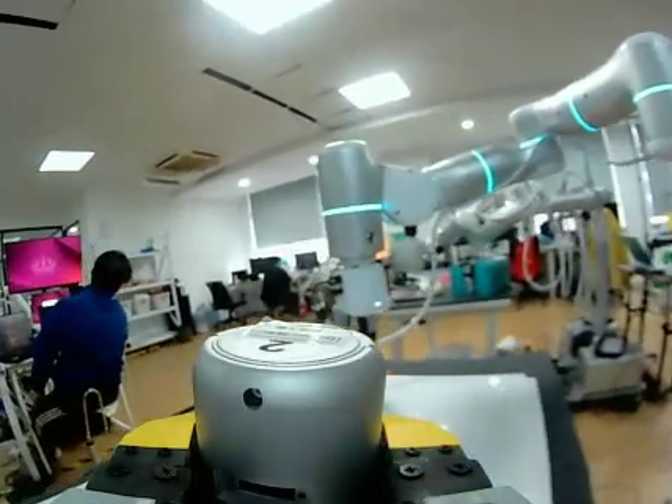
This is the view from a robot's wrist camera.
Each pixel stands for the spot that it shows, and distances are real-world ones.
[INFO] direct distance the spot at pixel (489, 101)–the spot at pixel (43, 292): 4.69m.
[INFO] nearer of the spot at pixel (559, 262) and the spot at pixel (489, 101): The spot at pixel (489, 101).
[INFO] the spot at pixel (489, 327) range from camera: 1.46m.
